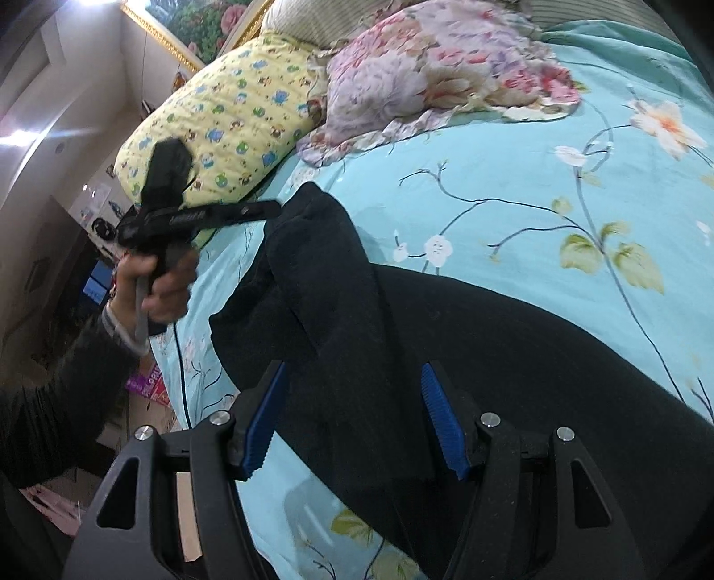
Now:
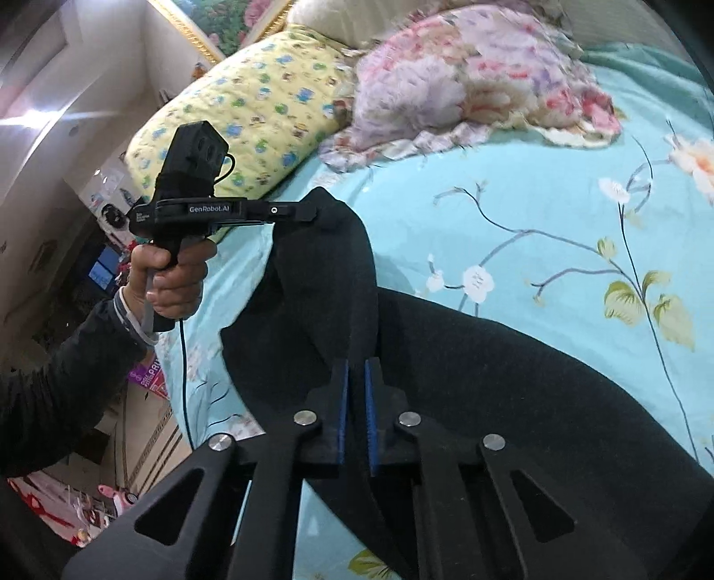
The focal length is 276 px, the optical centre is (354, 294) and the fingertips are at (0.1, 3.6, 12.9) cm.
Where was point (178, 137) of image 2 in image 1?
[157, 154]
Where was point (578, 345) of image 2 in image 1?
[536, 295]
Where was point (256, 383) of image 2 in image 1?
[246, 364]
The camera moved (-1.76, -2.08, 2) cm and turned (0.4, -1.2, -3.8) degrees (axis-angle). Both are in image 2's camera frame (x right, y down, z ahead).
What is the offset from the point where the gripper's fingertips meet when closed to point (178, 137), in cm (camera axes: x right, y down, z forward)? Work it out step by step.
Match in image 1: (157, 154)
Lens distortion: too large to triangulate
Depth ≈ 17.7 cm
Right of the camera ≈ -15.6 cm
Down from the camera ≈ -14.0 cm
From the fingertips = (right, down, depth) - fingertips = (-15.6, -14.0, 17.7) - (0.1, 3.6, 12.9) = (-15.7, -17.6, 4.8) cm
Between the fingers? no
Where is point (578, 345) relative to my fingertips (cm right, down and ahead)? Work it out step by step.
Match in image 1: (536, 295)
Lens distortion: too large to triangulate
Depth ≈ 12.0 cm
Right of the camera ≈ 13.2 cm
Down from the camera ≈ 3.0 cm
From the fingertips = (right, down, depth) - fingertips = (13.2, 3.0, 12.0) - (0.1, 3.6, 12.9) = (13.1, -0.6, -0.9) cm
Between the fingers? no
